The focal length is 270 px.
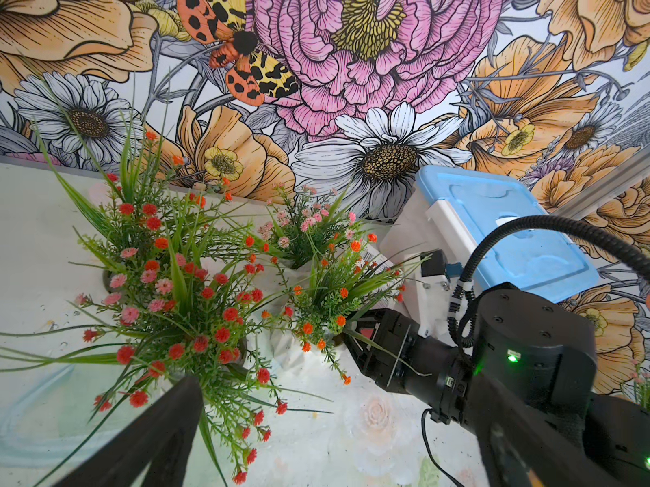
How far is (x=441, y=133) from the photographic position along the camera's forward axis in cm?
46.3

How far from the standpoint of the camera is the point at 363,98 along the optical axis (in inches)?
15.62

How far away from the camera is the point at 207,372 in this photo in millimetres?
199

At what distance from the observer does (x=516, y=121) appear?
1.530ft

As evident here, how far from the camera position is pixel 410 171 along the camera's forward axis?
0.52 metres

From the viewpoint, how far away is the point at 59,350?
28.2 cm

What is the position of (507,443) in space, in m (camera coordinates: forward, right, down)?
(0.081, 0.055, 0.056)

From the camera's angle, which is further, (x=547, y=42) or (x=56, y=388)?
(x=547, y=42)

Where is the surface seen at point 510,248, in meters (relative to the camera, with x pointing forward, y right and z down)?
(0.386, 0.272, 0.006)

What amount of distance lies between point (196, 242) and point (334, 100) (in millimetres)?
277

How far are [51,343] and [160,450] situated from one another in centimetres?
30.8

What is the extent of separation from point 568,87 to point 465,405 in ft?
1.67

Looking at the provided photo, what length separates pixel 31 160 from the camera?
1.255 feet

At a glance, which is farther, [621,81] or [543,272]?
[621,81]

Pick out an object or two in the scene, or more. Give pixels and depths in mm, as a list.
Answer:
- potted gypsophila [305,227]: 269 mm

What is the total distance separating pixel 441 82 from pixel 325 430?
472 mm

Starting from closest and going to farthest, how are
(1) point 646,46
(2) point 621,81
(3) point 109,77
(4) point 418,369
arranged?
(4) point 418,369, (3) point 109,77, (1) point 646,46, (2) point 621,81

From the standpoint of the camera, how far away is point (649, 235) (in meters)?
0.57
